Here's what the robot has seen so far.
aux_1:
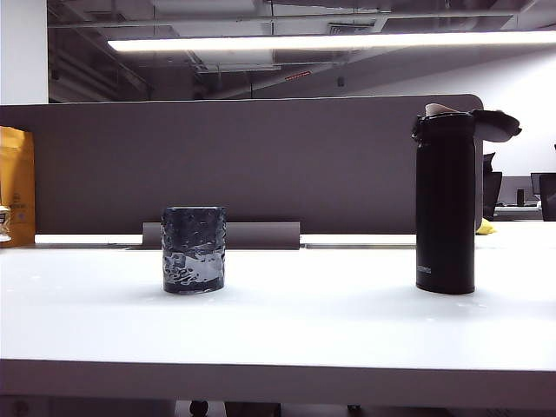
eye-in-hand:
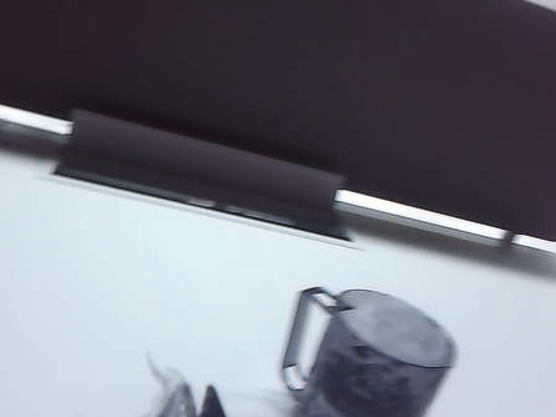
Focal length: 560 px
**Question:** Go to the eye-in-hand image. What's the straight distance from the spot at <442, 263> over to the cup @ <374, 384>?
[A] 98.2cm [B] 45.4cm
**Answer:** [B]

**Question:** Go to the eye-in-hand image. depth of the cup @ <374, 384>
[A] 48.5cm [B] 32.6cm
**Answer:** [B]

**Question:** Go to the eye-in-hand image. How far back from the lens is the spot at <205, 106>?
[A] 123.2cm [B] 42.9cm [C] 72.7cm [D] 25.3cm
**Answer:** [C]

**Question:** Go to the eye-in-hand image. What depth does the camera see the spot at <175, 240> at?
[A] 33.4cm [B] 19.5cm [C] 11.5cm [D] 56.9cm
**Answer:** [D]

